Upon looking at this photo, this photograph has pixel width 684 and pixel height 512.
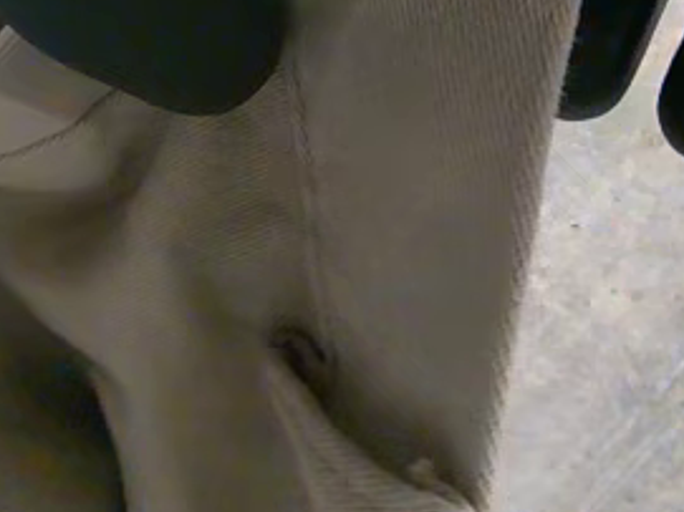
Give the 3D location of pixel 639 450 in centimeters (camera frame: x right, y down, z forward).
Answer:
(20.4, 13.2, 68.5)

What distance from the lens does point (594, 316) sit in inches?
28.15

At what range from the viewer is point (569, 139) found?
745mm

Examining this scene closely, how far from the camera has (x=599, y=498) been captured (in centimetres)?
69.3

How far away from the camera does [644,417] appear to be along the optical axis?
27.02 inches

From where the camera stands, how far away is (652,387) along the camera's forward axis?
2.257 feet

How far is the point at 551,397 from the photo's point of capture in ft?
2.365

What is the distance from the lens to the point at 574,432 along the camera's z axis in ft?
2.326

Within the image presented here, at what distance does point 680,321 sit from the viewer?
68.5 centimetres

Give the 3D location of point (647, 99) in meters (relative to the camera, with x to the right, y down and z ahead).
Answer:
(0.226, -0.115, 0.717)

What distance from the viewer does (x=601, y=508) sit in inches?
27.23

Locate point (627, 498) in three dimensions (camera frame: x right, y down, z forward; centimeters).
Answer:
(19.4, 16.4, 68.4)
